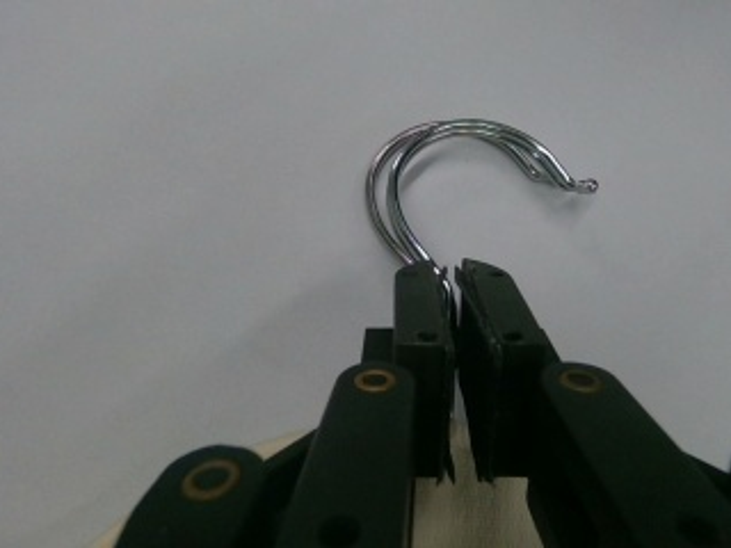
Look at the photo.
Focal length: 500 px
Give me the range from the camera to the chrome hooks at (469, 126). Use millimetres.

137 mm.

Along the viewing direction, how far away is the surface at (675, 135) (millimetres)?

140 mm.

In terms of depth, which comes first from the camera: the surface at (58, 170) or the surface at (659, 62)?

The surface at (58, 170).

I want to know how far the surface at (163, 297) is from the camera. Use millimetres.

115 mm.

